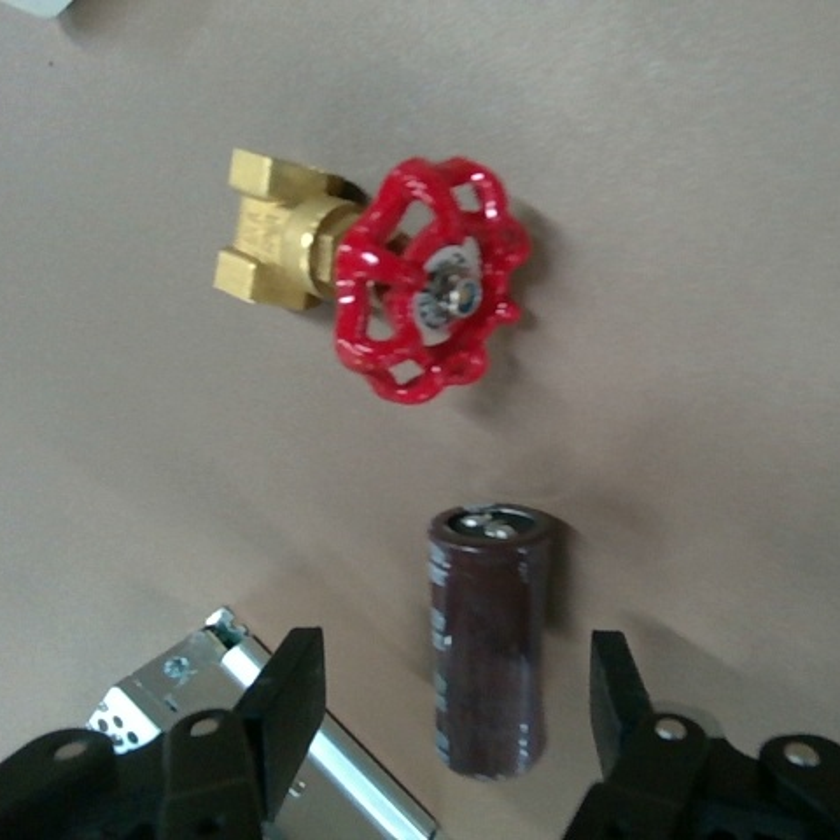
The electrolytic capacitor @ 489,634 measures 26 mm across.
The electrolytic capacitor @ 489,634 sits 154 mm from the camera.
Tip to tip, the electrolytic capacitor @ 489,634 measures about 65 mm.
